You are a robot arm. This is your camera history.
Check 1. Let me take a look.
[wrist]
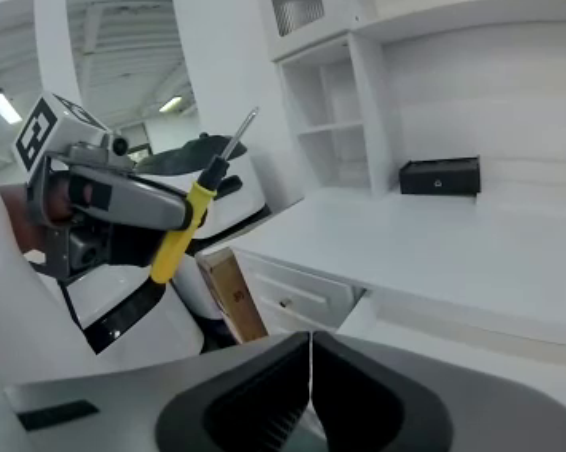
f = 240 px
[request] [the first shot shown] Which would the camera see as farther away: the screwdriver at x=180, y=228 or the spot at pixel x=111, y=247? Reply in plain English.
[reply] The spot at pixel x=111, y=247 is further.
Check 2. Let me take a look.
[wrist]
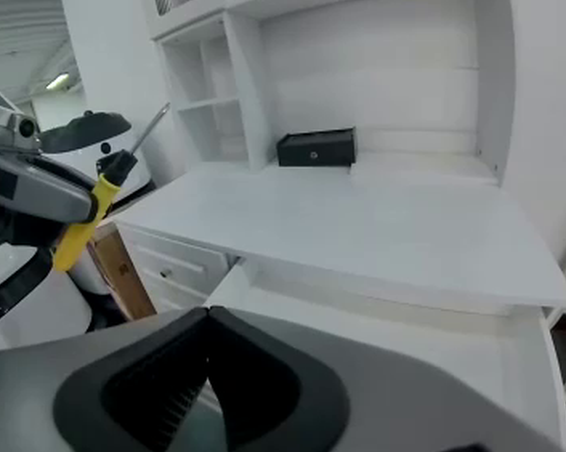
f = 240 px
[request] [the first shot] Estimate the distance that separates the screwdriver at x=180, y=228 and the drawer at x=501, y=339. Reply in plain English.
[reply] Roughly 528 mm.
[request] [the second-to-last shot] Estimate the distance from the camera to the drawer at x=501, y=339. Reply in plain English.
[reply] It's roughly 310 mm from the lens.
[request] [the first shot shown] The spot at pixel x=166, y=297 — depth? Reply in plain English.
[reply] Its depth is about 926 mm.
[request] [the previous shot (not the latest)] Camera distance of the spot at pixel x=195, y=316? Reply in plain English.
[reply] Looks like 1288 mm.
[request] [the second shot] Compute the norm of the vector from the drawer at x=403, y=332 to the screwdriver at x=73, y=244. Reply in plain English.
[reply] That's roughly 502 mm.
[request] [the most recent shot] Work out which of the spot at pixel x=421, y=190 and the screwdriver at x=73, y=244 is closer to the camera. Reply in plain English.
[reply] The screwdriver at x=73, y=244, it seems.
